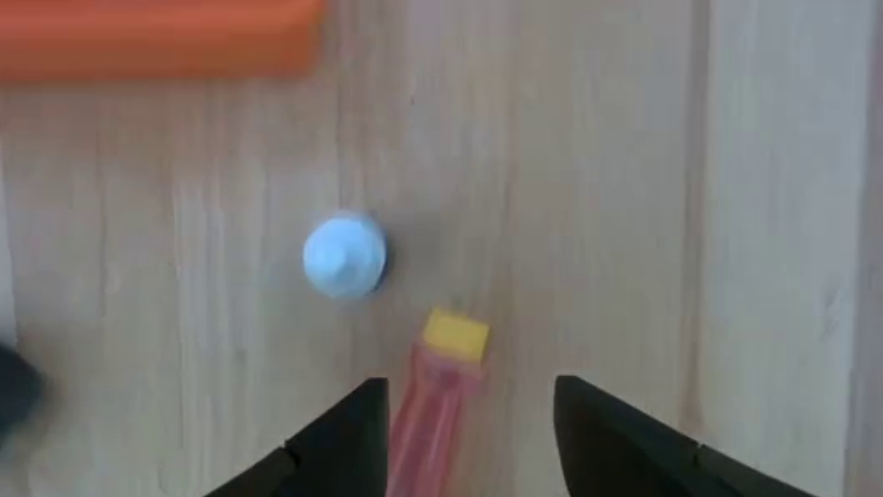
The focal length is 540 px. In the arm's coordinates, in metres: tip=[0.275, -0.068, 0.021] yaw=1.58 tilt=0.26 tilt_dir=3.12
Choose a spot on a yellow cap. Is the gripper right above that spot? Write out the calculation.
Yellow cap: at (456, 336)
Where the gripper would land: (458, 368)
Gap right in the image ≈ -0.001 m
Gap up in the image ≈ 0.008 m
Image right, in the arm's axes = (cos(yaw), sin(yaw)) = (cos(1.58), sin(1.58)) = (-0.009, 1.000)
Image up, in the arm's axes = (-sin(yaw), cos(yaw)) = (-1.000, -0.009)
Move = gap right * image right + gap up * image up = -0.001 * (-0.009, 1.000) + 0.008 * (-1.000, -0.009) = (-0.008, -0.001) m
Goal = tip + move = (0.275, -0.068) + (-0.008, -0.001) = (0.267, -0.069) m
Distance to move = sqrt((-0.008)^2 + (-0.001)^2) = 0.008 m
Lined up (within 0.02 m)? 0.008 < 0.02, so yes
